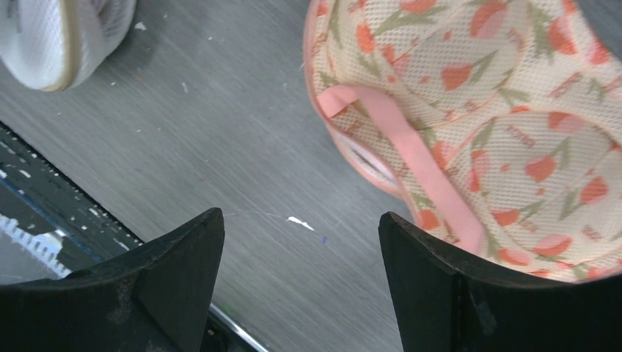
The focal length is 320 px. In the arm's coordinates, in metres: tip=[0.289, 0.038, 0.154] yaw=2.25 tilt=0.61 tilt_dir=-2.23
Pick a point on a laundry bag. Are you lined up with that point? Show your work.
Laundry bag: at (465, 89)
Going straight down, the gripper lands at: (328, 156)
Error right in the image ≈ 0.100 m
Error up in the image ≈ 0.059 m
Image right, in the arm's axes = (cos(yaw), sin(yaw)) = (cos(2.25), sin(2.25)) = (-0.628, 0.778)
Image up, in the arm's axes = (-sin(yaw), cos(yaw)) = (-0.778, -0.628)
Move = error right × image right + error up × image up = 0.100 × (-0.628, 0.778) + 0.059 × (-0.778, -0.628) = (-0.109, 0.041) m
Goal = tip + move = (0.289, 0.038) + (-0.109, 0.041) = (0.180, 0.079) m
Distance to move = √((-0.109)² + 0.041²) = 0.116 m
Lined up (within 0.02 m)? 0.116 ≥ 0.02, so no
